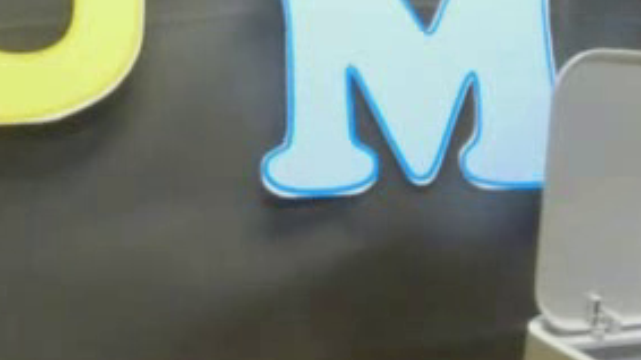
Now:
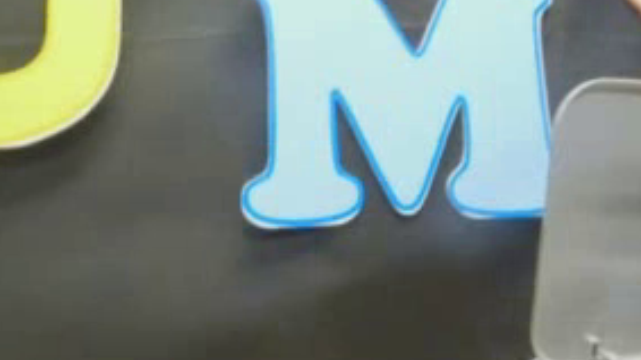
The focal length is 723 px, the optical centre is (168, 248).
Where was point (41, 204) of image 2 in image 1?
[69, 177]
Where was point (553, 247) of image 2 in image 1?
[554, 209]
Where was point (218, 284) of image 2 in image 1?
[239, 252]
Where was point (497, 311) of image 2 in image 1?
[508, 277]
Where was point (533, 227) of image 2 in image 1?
[537, 193]
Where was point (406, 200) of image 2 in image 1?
[420, 171]
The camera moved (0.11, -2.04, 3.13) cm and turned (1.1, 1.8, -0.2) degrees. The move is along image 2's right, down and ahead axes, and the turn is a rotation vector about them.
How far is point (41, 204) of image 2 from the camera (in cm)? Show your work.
Same point in image 1: (69, 177)
Lens distortion: too large to triangulate
Depth ≈ 73.1 cm
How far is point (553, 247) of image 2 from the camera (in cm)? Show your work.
Same point in image 1: (554, 209)
Lens distortion: too large to triangulate
Depth ≈ 42.8 cm
